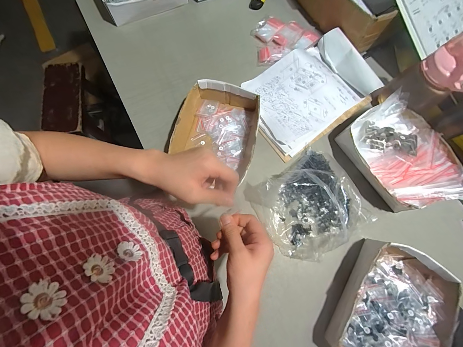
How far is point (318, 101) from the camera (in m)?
0.520
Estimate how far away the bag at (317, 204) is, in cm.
44.7
